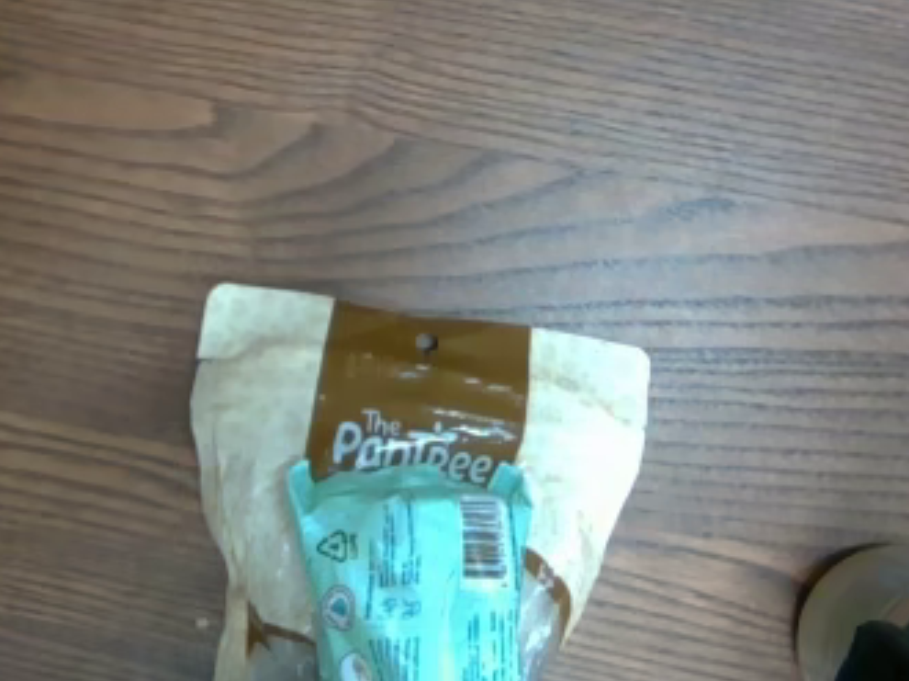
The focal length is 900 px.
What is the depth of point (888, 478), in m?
0.311
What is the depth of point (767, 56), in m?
0.314
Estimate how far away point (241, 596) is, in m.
0.299
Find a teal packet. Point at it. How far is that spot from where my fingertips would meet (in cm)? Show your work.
Where the fingertips would meet: pixel (388, 663), depth ≈ 9.5 cm
Teal packet: pixel (414, 539), depth ≈ 26.6 cm
Forward = object depth − fingertip depth = 26.6 − 9.5 = 17.1 cm
Right of the fingertips ≈ 0.6 cm
Down from the fingertips ≈ 2.3 cm
Distance = √(forward² + right² + down²) = √(17.1² + 0.6² + 2.3²) = 17.3 cm
